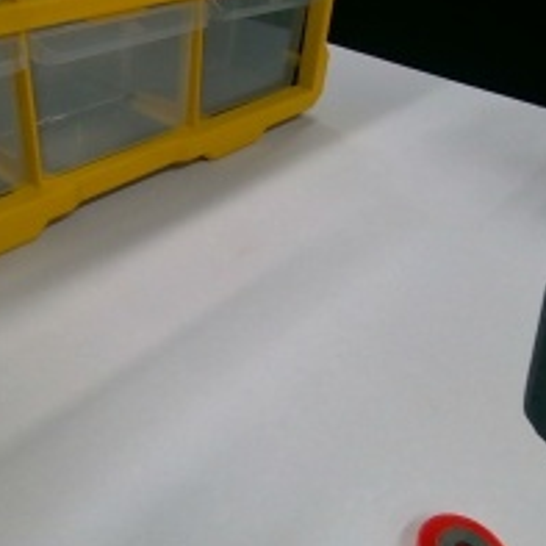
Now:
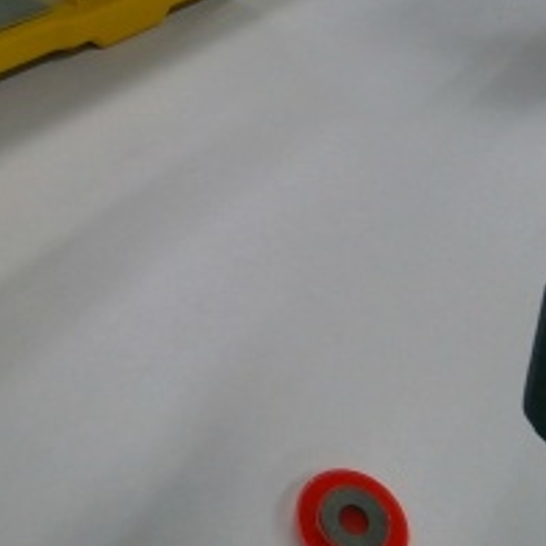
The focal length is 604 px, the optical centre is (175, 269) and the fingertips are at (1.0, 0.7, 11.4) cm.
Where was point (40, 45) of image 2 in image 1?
[163, 158]
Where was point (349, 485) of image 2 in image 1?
[459, 526]
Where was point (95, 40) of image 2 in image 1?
[206, 154]
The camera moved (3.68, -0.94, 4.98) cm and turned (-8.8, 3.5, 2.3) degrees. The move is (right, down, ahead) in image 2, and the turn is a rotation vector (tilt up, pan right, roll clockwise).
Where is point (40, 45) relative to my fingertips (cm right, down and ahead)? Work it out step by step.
Same point in image 1: (163, 158)
Lens distortion: small
Without the rotation = (163, 158) rotated by (8.8, -3.5, -2.3) degrees = (118, 59)
Parallax in x = 118 - 40 = 78 px
Pixels from centre = 118 - 175 = -57 px
Depth = (focal length * move right - pixels from centre * move ahead) / parallax = (604 * 3.68 - (-57) * 4.98) / 78 = (2222.72 - (-283.86)) / 78 = 2506.58 / 78 = 32.1 cm
Right of the camera = (x - centre x) * depth / focal length = (40 - 175) * 32.1 / 604 = -7.2 cm
Down from the camera = (y - centre y) * depth / focal length = (45 - 269) * 32.1 / 604 = -11.9 cm
Offset = (right, down, depth) - fingertips = (-7.2, -11.9, 32.1) - (1.0, 0.7, 11.4) = (-8.2, -12.6, 20.7) cm
Between the fingers? no
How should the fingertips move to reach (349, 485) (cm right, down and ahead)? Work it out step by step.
Same point in image 1: (459, 526)
Lens distortion: small
Without the rotation = (459, 526) rotated by (8.8, -3.5, -2.3) degrees = (410, 408)
Parallax in y = 408 - 485 = -77 px
Pixels from centre = 408 - 269 = 139 px
Depth = (focal length * move down - pixels from centre * move ahead) / parallax = (604 * (-0.94) - 139 * 4.98) / (-77) = (-567.76 - 692.22) / (-77) = -1259.98 / (-77) = 16.4 cm
Right of the camera = (x - centre x) * depth / focal length = (349 - 175) * 16.4 / 604 = 4.7 cm
Down from the camera = (y - centre y) * depth / focal length = (485 - 269) * 16.4 / 604 = 5.9 cm
Offset = (right, down, depth) - fingertips = (4.7, 5.9, 16.4) - (1.0, 0.7, 11.4) = (3.7, 5.2, 5.0) cm
Between the fingers? no
